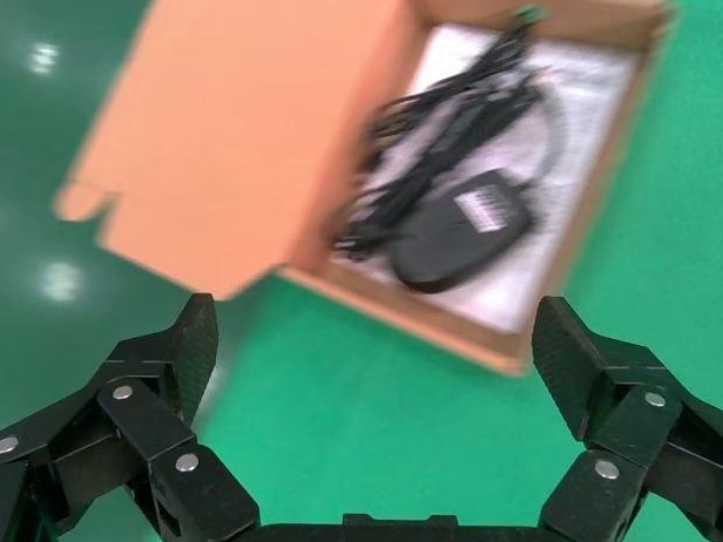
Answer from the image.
Operator: For the log: distance between the mouse at pixel (465, 234) and the spot at pixel (586, 82)?
Robot: 13 centimeters.
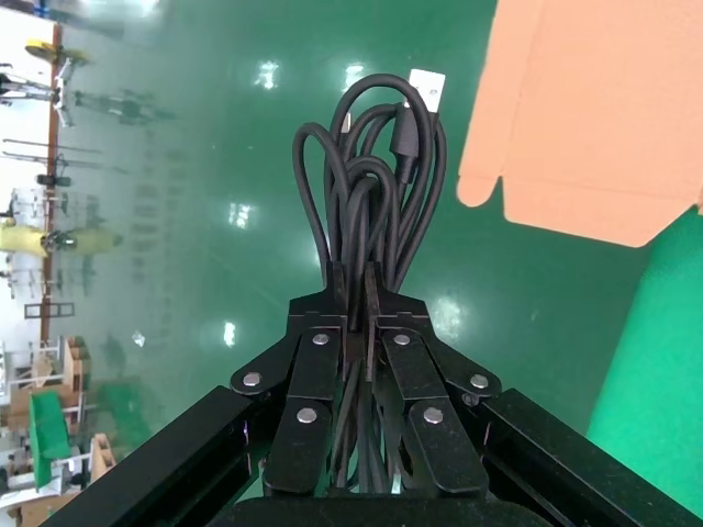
Operator: For the log: distance between the spot at pixel (634, 154) and the spot at pixel (482, 226)?
Robot: 21 centimeters.
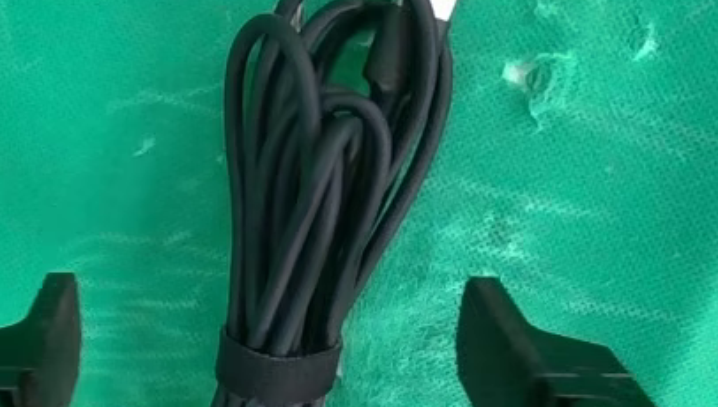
Operator: For the log: distance between the spot at pixel (508, 234) and the spot at pixel (124, 119)?
Robot: 9 centimeters.
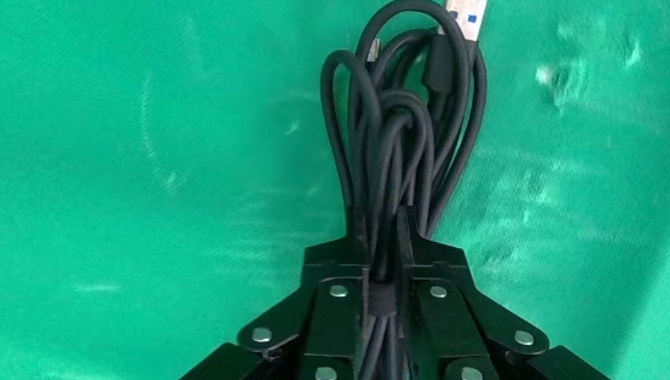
Operator: For the log: distance between the spot at pixel (628, 107) and the spot at pixel (584, 211)?
Robot: 4 centimeters.
